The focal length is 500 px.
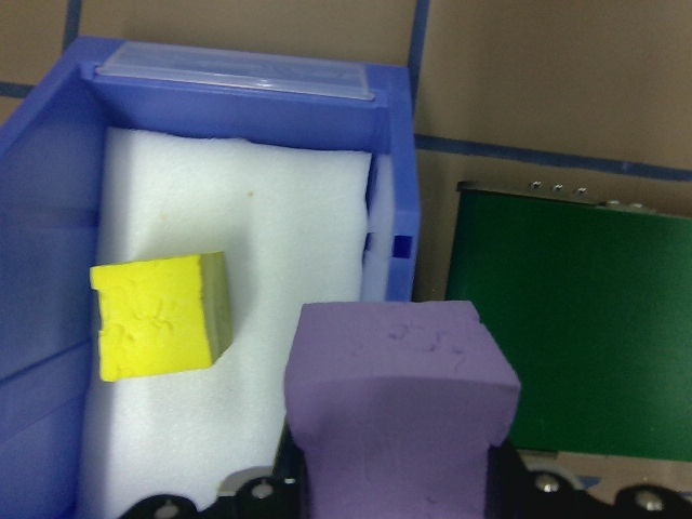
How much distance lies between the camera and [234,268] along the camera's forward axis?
32.1cm

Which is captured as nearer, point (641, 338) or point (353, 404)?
point (353, 404)

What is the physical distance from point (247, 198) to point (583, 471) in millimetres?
319

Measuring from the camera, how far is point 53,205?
0.884 feet

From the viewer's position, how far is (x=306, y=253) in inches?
12.71

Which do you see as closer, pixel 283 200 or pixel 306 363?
pixel 306 363

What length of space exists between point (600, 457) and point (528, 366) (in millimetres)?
144

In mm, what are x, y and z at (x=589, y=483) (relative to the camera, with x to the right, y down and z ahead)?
(182, 170, 379)

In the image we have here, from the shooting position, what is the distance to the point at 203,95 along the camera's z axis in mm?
285

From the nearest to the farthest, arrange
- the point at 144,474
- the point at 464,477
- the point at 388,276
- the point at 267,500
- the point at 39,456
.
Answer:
the point at 267,500
the point at 464,477
the point at 388,276
the point at 39,456
the point at 144,474

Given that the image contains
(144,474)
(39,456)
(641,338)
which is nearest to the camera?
(39,456)

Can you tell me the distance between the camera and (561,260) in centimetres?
29.6

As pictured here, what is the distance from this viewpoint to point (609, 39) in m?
0.359

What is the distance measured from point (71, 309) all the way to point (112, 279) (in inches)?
2.27

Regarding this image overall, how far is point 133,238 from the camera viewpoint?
0.317 m

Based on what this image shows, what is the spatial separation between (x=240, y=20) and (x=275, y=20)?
2.4 cm

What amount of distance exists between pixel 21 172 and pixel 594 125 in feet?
1.182

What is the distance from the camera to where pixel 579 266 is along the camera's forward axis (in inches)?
11.69

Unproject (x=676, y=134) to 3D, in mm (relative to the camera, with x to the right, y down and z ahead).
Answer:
(239, -92, 365)

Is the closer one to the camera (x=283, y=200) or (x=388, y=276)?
(x=388, y=276)

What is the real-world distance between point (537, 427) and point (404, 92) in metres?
0.214

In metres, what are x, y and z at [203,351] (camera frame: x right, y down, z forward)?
(-0.077, 0.049, 0.264)

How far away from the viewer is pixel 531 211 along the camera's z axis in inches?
11.56
